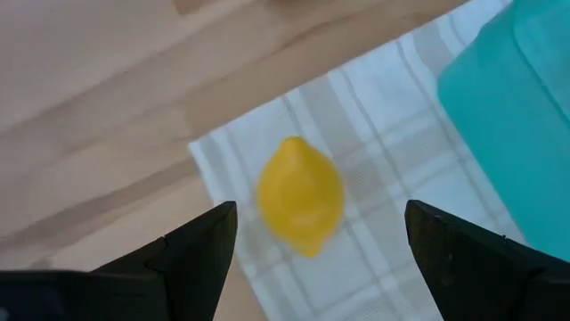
Query: If I wanted my jaws lined up with the round yellow toy lemon at (299, 188), how far would I slide sideways, in m? Answer in a sentence.
Result: The side-to-side move that centers the gripper on the round yellow toy lemon at (299, 188) is 0.005 m to the left.
Query: Should the TCP slide left or right to align with the cloth at (367, 114)? Answer in a sentence.
Result: Compared with the jaws, the cloth at (367, 114) is off to the right.
Query: how far forward along the gripper's pointing direction is the round yellow toy lemon at (299, 188) relative to the finger tips
Give it in m. Answer in a sentence.
Result: The axial distance from the jaws to the round yellow toy lemon at (299, 188) is 0.020 m.
Query: Project the fingertip-to-cloth at (367, 114) vector onto the approach axis: how long is it, in m? Answer in a sentence.
Result: For the fingertips to be even with the cloth at (367, 114), the arm must advance 0.075 m.
